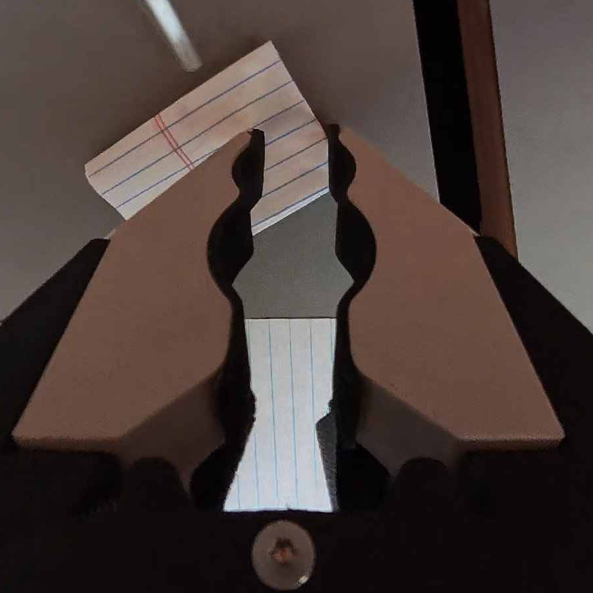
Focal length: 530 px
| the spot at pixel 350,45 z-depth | 13.9 cm. |
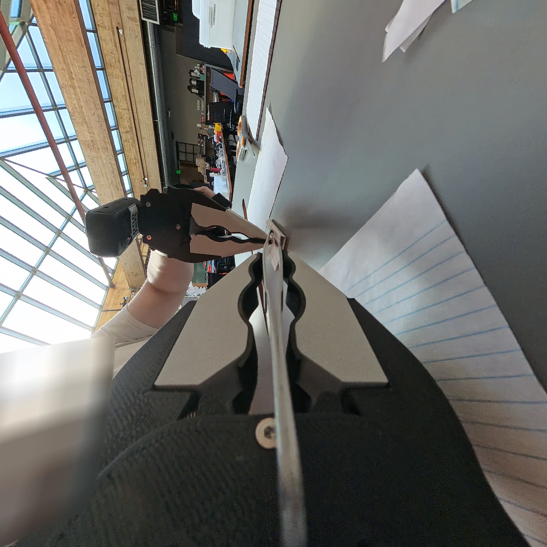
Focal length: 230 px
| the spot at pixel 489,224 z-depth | 7.2 cm. |
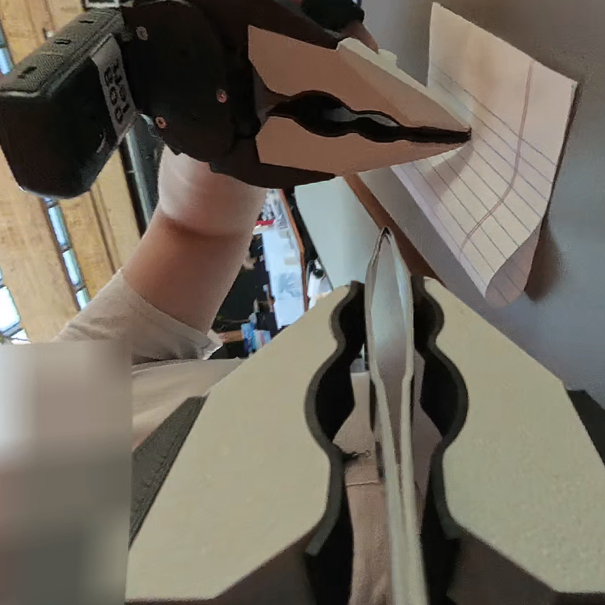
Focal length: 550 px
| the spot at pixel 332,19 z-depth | 26.0 cm. |
